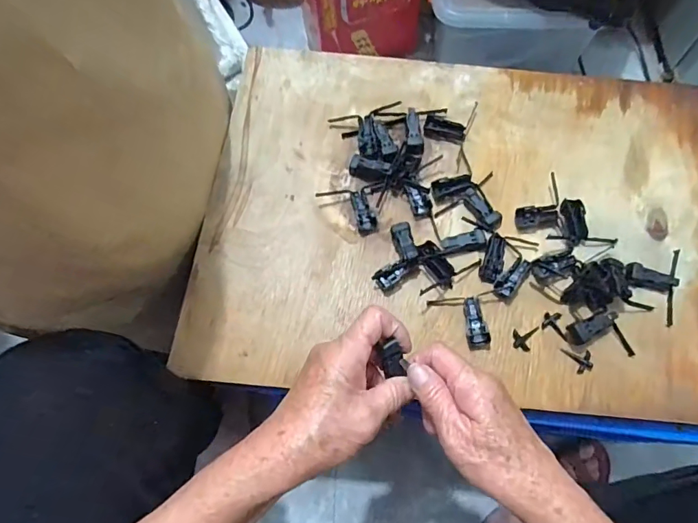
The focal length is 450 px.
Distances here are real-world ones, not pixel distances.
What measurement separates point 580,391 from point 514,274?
12.6 cm

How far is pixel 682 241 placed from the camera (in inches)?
17.35

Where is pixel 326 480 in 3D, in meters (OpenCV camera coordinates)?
(-0.033, 0.332, 0.683)

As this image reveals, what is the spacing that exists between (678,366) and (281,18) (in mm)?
984

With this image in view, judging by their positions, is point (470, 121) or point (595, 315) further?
point (470, 121)

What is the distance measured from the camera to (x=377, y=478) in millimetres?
680

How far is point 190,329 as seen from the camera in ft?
1.447

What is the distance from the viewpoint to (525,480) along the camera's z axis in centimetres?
25.5

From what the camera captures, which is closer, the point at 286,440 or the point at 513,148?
the point at 286,440

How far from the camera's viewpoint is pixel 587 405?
0.398 metres

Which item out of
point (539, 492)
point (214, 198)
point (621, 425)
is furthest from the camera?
point (214, 198)

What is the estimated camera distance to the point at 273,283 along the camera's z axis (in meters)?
0.456

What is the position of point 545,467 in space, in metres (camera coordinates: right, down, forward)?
(0.119, 0.125, 0.260)

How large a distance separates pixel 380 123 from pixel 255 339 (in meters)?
0.267

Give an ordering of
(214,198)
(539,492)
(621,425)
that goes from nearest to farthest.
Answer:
(539,492) < (621,425) < (214,198)

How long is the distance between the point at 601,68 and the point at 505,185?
2.022 ft

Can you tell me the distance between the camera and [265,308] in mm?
447

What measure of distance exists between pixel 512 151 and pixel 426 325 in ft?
0.744

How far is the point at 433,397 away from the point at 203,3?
69.9 cm

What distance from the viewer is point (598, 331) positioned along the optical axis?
396 millimetres

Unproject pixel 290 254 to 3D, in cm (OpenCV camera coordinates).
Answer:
(-5.8, -0.7, 46.5)

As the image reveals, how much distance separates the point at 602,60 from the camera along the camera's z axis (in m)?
0.883
